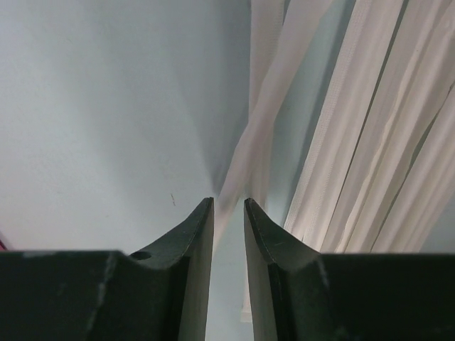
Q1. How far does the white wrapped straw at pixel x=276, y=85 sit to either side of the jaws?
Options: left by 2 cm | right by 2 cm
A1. right by 2 cm

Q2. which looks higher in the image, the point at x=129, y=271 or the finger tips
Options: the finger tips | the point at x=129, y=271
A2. the finger tips

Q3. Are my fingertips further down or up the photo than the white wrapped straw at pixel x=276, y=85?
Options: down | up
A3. down

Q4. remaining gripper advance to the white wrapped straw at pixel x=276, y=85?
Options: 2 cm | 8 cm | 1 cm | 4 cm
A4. 2 cm

